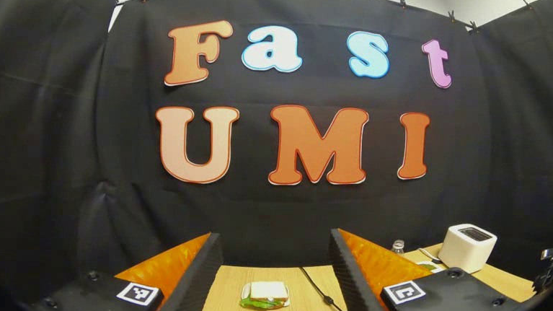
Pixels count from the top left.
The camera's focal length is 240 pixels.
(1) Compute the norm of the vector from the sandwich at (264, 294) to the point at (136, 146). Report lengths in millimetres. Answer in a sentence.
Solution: The straight-line distance between the sandwich at (264, 294) and the point at (136, 146) is 746 millimetres.
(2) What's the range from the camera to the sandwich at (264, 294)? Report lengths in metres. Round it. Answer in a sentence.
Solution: Measured from the camera, the sandwich at (264, 294) is 0.53 metres away.
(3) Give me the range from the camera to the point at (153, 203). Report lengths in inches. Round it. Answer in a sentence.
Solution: Along the camera's viewing axis, the point at (153, 203) is 32 inches out.
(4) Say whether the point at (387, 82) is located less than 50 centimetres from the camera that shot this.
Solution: no
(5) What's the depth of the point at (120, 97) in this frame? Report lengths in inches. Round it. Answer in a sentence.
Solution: In this image, the depth of the point at (120, 97) is roughly 30 inches.
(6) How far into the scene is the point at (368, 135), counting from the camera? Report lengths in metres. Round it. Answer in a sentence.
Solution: The distance from the camera to the point at (368, 135) is 0.82 metres.
